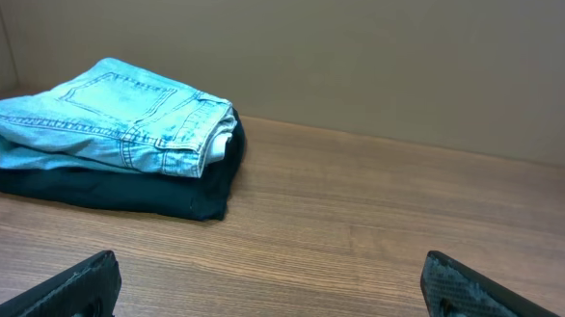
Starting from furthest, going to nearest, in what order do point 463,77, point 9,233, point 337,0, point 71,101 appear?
1. point 463,77
2. point 337,0
3. point 71,101
4. point 9,233

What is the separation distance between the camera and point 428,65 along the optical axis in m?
0.554

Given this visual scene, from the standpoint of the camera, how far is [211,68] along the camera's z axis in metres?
0.577

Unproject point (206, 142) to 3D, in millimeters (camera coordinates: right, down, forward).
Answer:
(-89, -19, 364)

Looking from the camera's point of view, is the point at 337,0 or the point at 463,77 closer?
the point at 337,0

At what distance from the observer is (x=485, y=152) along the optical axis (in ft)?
2.089

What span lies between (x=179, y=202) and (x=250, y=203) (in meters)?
0.089

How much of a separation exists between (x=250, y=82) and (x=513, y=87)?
1.562 ft

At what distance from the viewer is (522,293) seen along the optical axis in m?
0.335

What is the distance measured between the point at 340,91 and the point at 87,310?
55.6 cm

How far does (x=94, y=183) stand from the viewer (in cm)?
33.2

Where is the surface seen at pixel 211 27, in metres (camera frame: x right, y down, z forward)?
(-0.124, -0.229, 0.539)

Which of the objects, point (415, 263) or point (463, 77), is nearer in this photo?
point (415, 263)

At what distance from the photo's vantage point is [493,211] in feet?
1.518

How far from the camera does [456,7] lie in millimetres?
505

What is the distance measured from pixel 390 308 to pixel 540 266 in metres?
0.221

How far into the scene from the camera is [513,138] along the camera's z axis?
618mm

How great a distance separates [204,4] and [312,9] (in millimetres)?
181

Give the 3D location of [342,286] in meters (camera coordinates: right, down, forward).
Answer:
(0.058, 0.124, 0.305)

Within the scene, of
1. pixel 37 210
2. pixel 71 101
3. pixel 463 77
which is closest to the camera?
pixel 37 210

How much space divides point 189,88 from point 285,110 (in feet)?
0.652

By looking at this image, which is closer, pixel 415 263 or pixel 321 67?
pixel 415 263

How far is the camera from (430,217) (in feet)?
1.397
